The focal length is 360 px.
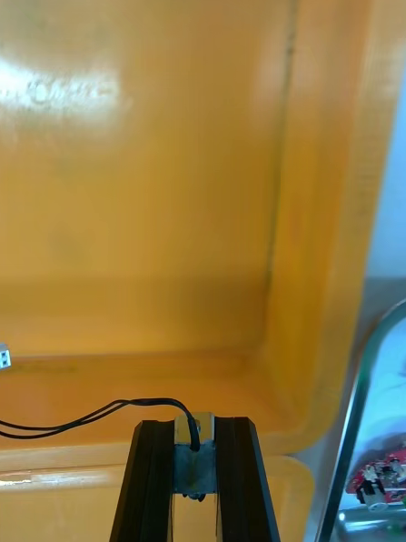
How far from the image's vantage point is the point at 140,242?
20.2 centimetres

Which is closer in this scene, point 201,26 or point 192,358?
point 201,26

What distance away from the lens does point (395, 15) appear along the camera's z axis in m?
0.116

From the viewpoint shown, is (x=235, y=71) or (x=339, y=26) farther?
(x=235, y=71)

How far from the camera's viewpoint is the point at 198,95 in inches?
6.86

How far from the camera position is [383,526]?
1.035 feet

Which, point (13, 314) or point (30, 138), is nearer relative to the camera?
point (30, 138)

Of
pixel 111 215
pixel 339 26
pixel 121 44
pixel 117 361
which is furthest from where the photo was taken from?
pixel 117 361

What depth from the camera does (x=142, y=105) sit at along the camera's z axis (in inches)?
6.83

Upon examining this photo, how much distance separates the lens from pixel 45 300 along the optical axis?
21.1 centimetres

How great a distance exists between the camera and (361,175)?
13.3 cm

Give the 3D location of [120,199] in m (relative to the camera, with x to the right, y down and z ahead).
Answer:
(-0.045, -0.038, 0.191)

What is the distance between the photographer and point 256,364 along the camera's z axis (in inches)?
8.96

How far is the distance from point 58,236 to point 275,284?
0.129 meters

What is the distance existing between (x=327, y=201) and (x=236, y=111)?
0.069m

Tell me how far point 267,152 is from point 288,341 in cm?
10.4

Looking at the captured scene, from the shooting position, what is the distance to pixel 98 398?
0.661 ft

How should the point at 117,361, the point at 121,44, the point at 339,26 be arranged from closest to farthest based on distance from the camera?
1. the point at 339,26
2. the point at 121,44
3. the point at 117,361

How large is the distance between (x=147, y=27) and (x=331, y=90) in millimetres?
89

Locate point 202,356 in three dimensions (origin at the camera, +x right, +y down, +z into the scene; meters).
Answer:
(-0.001, 0.056, 0.234)

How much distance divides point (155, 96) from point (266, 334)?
15.4 cm

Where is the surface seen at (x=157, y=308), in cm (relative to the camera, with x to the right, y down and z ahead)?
(-2.8, 2.3, 22.0)

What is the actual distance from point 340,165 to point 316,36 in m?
0.065
